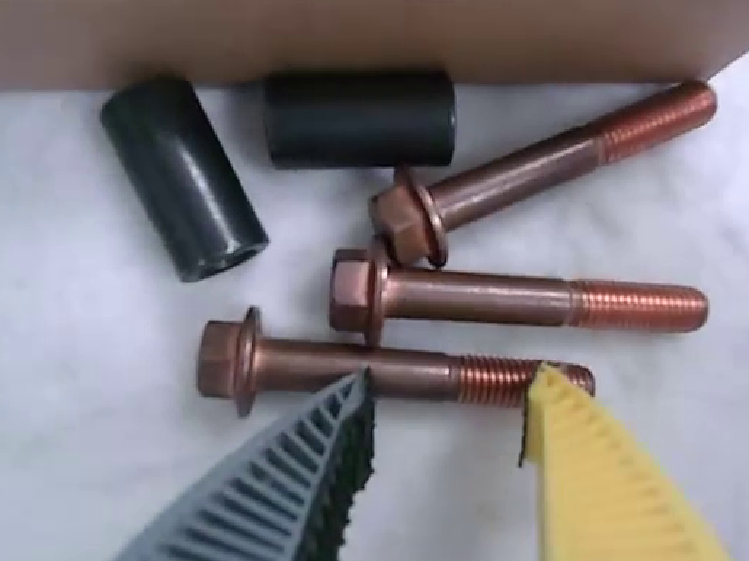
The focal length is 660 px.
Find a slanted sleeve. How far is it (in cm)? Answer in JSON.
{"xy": [182, 180], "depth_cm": 15.7}
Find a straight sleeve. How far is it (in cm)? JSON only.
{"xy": [362, 116], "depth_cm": 16.0}
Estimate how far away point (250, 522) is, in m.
0.09
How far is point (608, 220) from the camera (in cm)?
18.5
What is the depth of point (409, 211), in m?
0.16
